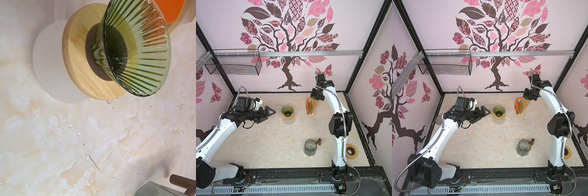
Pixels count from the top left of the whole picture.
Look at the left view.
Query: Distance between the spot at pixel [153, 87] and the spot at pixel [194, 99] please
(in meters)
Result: 0.380m
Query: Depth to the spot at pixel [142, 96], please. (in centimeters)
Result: 21.3cm
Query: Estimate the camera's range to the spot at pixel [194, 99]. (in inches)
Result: 21.8in
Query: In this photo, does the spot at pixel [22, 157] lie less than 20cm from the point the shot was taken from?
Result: No
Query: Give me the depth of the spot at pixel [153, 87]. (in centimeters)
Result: 22.8cm
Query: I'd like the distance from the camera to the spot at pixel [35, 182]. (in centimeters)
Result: 30.7cm
